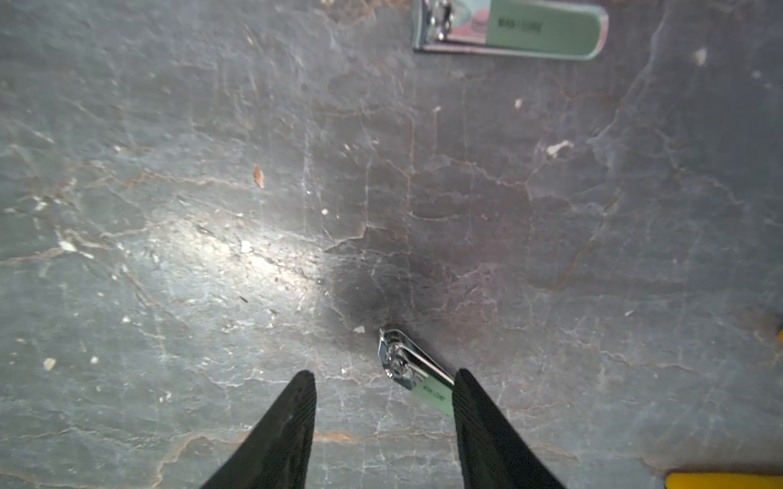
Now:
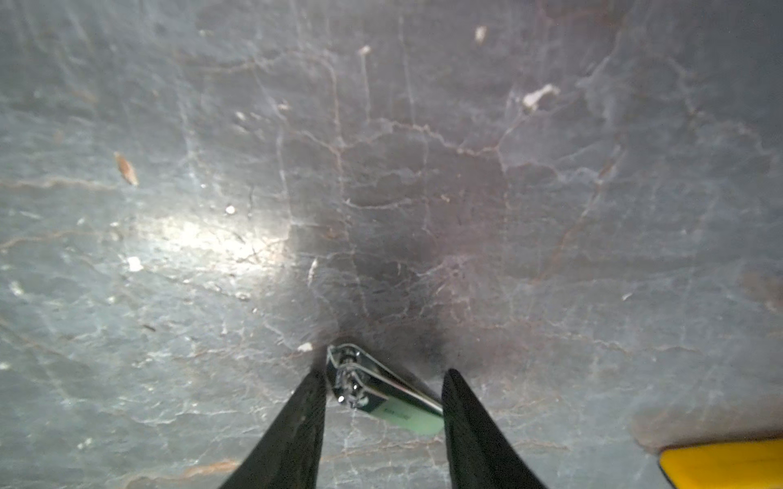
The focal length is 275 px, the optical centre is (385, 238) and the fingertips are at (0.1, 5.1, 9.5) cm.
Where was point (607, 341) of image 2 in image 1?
[613, 353]
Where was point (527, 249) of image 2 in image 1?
[546, 263]
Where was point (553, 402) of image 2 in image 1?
[564, 408]
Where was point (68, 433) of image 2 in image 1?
[155, 386]
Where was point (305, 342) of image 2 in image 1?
[360, 325]
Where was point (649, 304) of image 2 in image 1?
[648, 322]
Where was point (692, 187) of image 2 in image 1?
[679, 225]
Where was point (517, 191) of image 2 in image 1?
[540, 216]
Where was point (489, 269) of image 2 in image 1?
[514, 277]
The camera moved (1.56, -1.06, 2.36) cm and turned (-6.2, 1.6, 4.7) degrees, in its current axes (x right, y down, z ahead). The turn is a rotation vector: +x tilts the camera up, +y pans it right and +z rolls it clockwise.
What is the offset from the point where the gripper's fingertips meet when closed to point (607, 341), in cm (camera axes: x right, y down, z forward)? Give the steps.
Match in image 1: (613, 353)
Lens distortion: small
Corrected for the turn = (613, 353) rotated by (6.2, -1.6, -4.7) degrees = (600, 300)
Parallax in y = 300 - 341 = -41 px
Pixels from centre = 300 - 238 = 62 px
Depth = (focal length * move down - pixels from centre * move ahead) / parallax = (275 * (-1.06) - 62 * 2.36) / (-41) = (-291.5 - 146.32) / (-41) = -437.82 / (-41) = 10.7 cm
Right of the camera ~ 8.7 cm
Down from the camera ~ 3.8 cm
Offset = (right, down, depth) - fingertips = (8.7, 3.8, 10.7) - (0.1, 5.1, 9.5) = (8.6, -1.3, 1.2) cm
Between the fingers? no
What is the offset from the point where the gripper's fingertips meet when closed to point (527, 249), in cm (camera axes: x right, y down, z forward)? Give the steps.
Match in image 1: (546, 263)
Lens distortion: small
Corrected for the turn = (546, 263) rotated by (6.2, -1.6, -4.7) degrees = (536, 220)
Parallax in y = 220 - 249 = -29 px
Pixels from centre = 220 - 238 = -18 px
Depth = (focal length * move down - pixels from centre * move ahead) / parallax = (275 * (-1.06) - (-18) * 2.36) / (-29) = (-291.5 - (-42.48)) / (-29) = -249.02 / (-29) = 8.6 cm
Right of the camera = (x - centre x) * depth / focal length = (527 - 385) * 8.6 / 275 = 4.4 cm
Down from the camera = (y - centre y) * depth / focal length = (249 - 238) * 8.6 / 275 = 0.3 cm
Offset = (right, down, depth) - fingertips = (4.4, 0.3, 8.6) - (0.1, 5.1, 9.5) = (4.3, -4.8, -0.9) cm
Between the fingers? no
